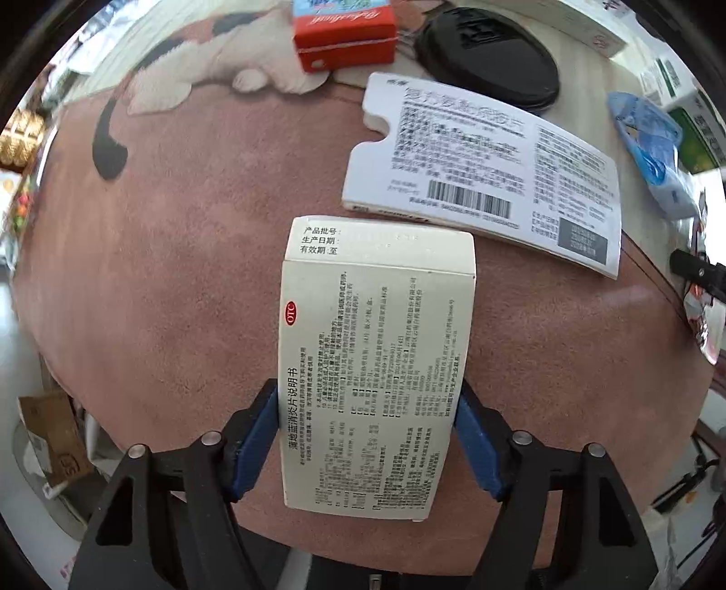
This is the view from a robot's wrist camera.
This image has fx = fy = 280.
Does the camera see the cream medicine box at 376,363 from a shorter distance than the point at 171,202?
yes
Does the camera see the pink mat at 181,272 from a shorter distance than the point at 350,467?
no
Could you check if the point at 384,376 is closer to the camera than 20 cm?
yes
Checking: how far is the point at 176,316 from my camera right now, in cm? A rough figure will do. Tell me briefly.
The range from the camera to the point at 176,316 is 16 cm.
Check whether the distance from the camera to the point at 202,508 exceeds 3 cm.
yes
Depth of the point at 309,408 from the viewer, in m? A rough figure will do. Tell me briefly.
The z-distance from the camera to the point at 309,408 is 0.10 m.
